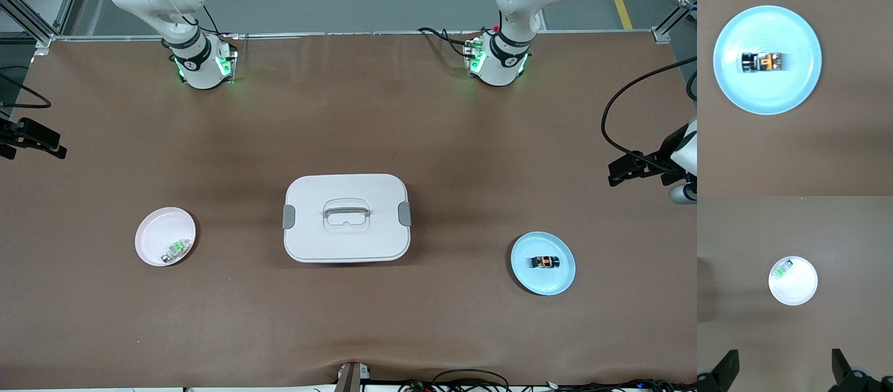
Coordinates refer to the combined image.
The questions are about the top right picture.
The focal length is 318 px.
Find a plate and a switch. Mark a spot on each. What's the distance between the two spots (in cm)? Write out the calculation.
Plate: at (768, 95), depth ≈ 56.5 cm
Switch: at (763, 62), depth ≈ 53.2 cm
Gap in the image plane ≈ 5.4 cm
Depth gap = 56.5 - 53.2 = 3.3 cm
Total distance = √(gap in the image plane² + depth gap²) = √(5.4² + 3.3²) = 6.3 cm
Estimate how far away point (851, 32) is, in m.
0.54
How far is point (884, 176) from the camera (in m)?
0.57
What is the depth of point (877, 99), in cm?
55.3
